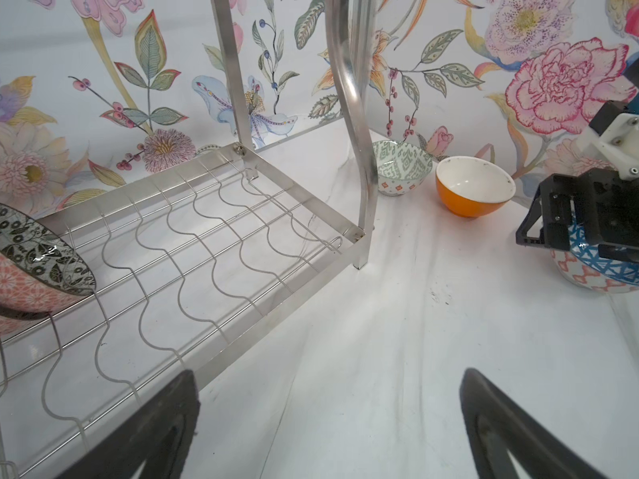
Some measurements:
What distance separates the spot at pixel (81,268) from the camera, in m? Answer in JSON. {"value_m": 0.326}
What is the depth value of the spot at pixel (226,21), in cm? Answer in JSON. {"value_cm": 33.6}
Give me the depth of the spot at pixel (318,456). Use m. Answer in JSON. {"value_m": 0.236}
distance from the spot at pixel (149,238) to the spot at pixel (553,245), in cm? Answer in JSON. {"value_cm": 47.7}
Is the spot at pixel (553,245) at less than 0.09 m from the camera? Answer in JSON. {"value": false}
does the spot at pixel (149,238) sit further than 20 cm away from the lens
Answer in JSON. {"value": true}
